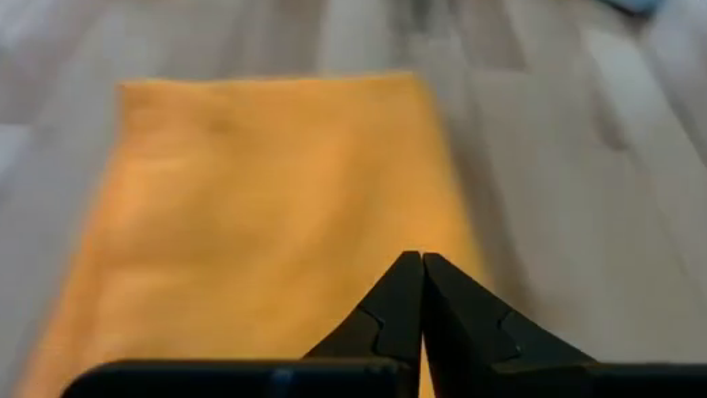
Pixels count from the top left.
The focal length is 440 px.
what depth is the surface at x=664, y=179 at
Give it in centimetres. Reply in plain English. The range from the camera to the surface at x=664, y=179 is 22.2 cm.
what depth is the surface at x=53, y=390 at
Give it in centimetres. Reply in plain English. The range from the camera to the surface at x=53, y=390 is 15.2 cm.
what depth is the surface at x=603, y=281 at
Give it in centimetres. Reply in plain English. The range from the camera to the surface at x=603, y=281 is 18.5 cm.
what depth is the surface at x=103, y=249 at
Give it in centimetres. Reply in plain English. The range from the camera to the surface at x=103, y=249 is 18.2 cm.
what depth is the surface at x=596, y=238 at
Give it in centimetres. Reply in plain English. The range from the camera to the surface at x=596, y=238 is 19.9 cm.
